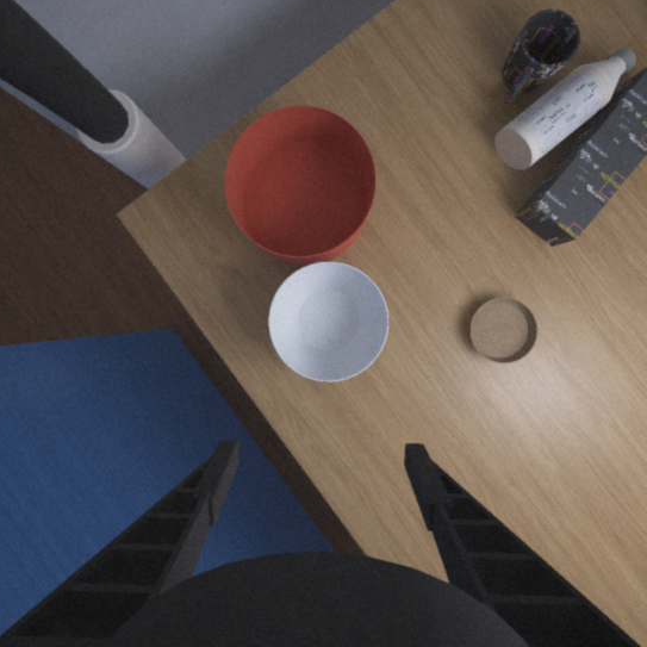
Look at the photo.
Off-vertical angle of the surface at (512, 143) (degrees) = 0
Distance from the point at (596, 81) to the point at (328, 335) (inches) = 17.8
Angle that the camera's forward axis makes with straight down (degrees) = 2
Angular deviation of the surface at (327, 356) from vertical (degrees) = 34
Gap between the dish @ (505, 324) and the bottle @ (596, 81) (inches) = 6.7
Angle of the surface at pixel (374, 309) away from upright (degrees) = 23
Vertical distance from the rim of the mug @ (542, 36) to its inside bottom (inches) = 2.4
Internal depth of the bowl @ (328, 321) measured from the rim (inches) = 2.6
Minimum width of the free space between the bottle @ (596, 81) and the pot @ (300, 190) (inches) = 7.0
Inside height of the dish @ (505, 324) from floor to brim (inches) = 0.5
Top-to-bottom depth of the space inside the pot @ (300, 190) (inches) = 3.4
